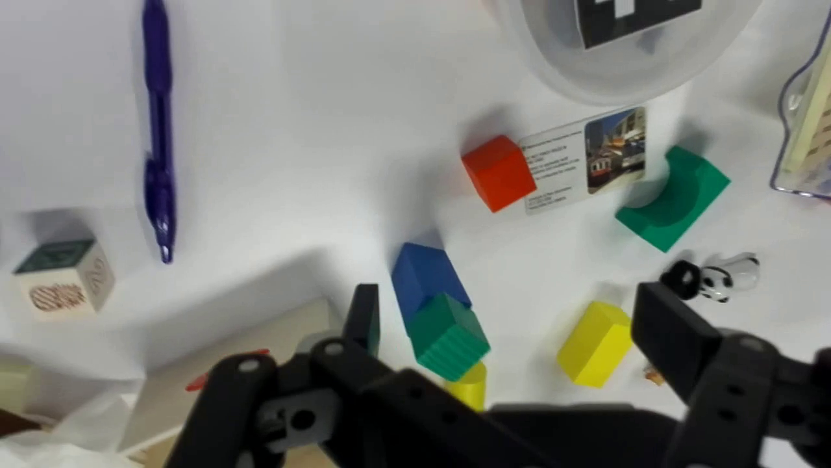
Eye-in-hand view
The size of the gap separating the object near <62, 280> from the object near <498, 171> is 0.207 m.
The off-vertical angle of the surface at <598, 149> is 88 deg.
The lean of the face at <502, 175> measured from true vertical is 83 deg.
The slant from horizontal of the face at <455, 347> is 12 deg.
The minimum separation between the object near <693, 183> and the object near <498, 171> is 0.086 m.
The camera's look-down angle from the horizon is 58 deg.
